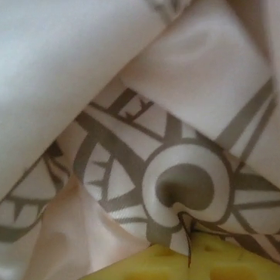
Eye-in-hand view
### What's the distance from the claw tips to the t-shirt @ [171, 66]?
1) 111 mm
2) 59 mm
2

